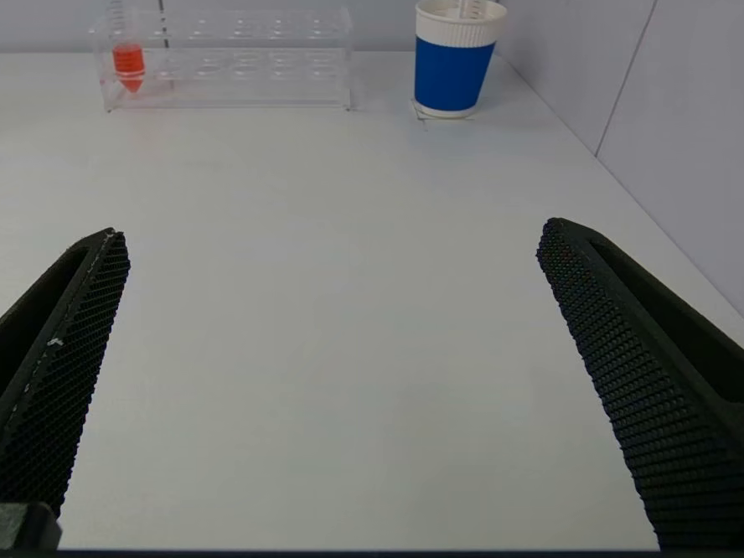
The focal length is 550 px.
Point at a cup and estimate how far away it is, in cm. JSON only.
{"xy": [457, 39], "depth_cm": 45.3}
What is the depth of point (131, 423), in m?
0.25
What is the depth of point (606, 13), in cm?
42.9
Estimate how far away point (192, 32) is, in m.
0.66
